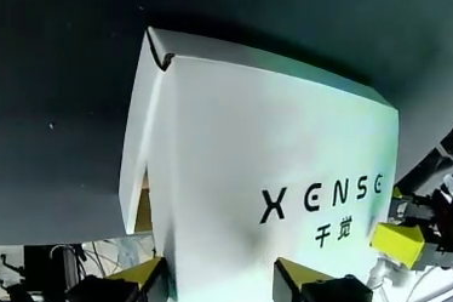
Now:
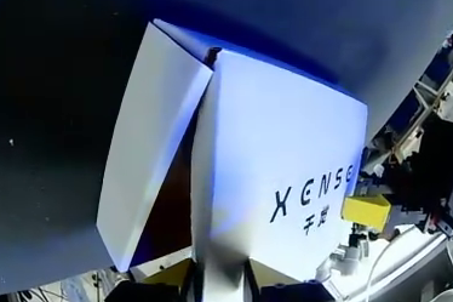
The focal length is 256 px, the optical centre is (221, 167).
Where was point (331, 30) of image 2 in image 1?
[356, 23]
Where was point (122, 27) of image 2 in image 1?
[126, 34]
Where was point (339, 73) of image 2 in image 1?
[376, 73]
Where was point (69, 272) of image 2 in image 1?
[105, 231]
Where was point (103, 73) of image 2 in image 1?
[117, 69]
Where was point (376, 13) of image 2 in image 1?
[414, 5]
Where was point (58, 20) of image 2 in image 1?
[74, 33]
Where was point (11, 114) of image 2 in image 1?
[49, 99]
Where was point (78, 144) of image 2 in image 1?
[104, 123]
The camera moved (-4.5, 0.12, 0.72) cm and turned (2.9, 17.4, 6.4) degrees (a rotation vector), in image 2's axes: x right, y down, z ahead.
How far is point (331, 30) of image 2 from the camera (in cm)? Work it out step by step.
Match in image 1: (356, 23)
Lens distortion: too large to triangulate
Depth by eye ≈ 15.6 cm
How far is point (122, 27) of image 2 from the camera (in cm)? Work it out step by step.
Match in image 1: (126, 34)
Lens distortion: too large to triangulate
Depth by eye ≈ 8.2 cm
